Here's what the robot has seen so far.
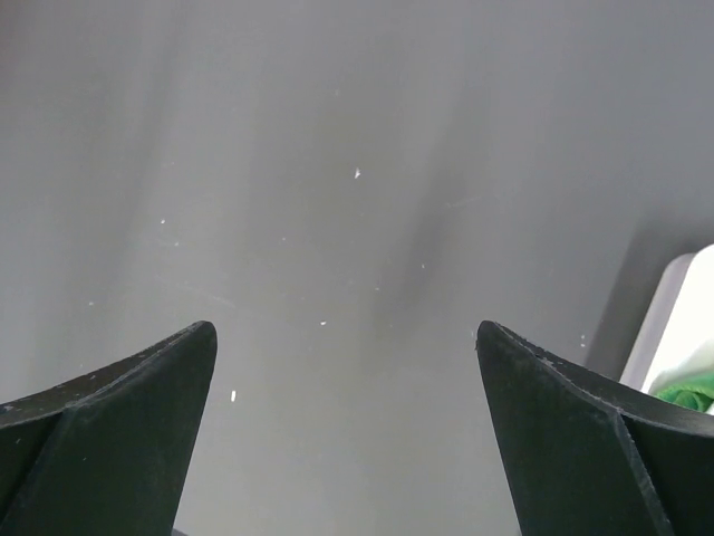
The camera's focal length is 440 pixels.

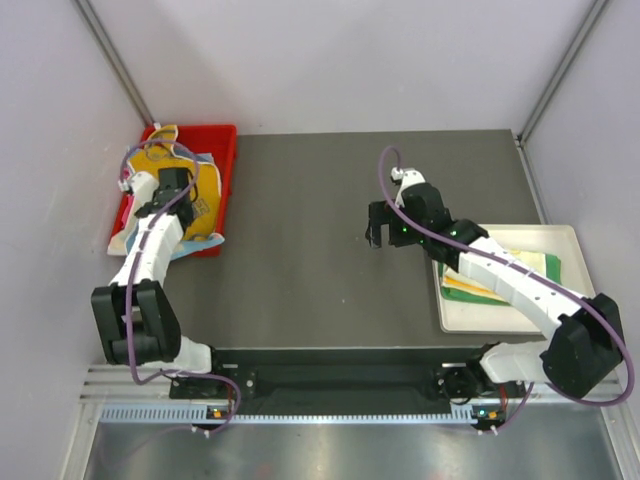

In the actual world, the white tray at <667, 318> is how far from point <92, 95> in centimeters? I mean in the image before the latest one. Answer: around 42.9 centimetres
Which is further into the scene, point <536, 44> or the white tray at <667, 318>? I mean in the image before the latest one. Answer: point <536, 44>
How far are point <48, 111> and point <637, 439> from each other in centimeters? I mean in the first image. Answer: around 44.5 centimetres
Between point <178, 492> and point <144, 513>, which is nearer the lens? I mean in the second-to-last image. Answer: point <144, 513>
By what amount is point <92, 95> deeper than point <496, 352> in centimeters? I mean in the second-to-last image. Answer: around 21.6 centimetres
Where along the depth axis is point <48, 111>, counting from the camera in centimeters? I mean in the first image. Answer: around 35.7 centimetres
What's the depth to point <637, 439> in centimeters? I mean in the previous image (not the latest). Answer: around 6.7 centimetres
